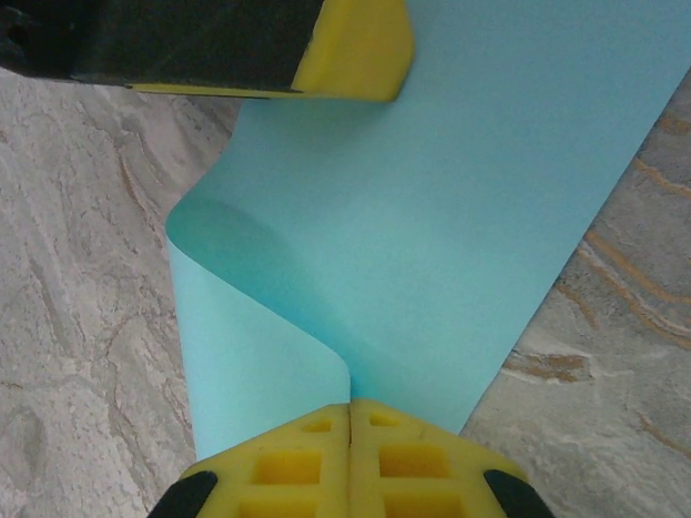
Roughly how far is the spot at [159, 146] from the spot at [459, 337] in the actual scene?
A) 53mm
B) 115mm

B

Estimate how far from the lens the spot at [275, 232] is.
A) 559mm
B) 262mm
C) 123mm

C

Determine the additional camera distance of the spot at [159, 146] over the spot at [310, 471].
A) 74mm
B) 114mm
C) 48mm
D) 176mm

A

What distance separates the spot at [600, 491] from the spot at [551, 332]?
A) 65mm
B) 134mm
C) 32mm
D) 16mm

C

Could you estimate how far the spot at [551, 332] is from the camera?
A) 46mm
B) 91mm
C) 180mm
D) 23mm

B

How much distance separates the camera from the spot at [600, 491]?
A) 60mm
B) 84mm

B

What's the depth of the spot at [459, 337] in this frame?
A) 64mm
B) 98mm

B

From where this photo was taken, how far away is the spot at [454, 49]?
A) 106mm
B) 156mm
C) 231mm
D) 340mm

A

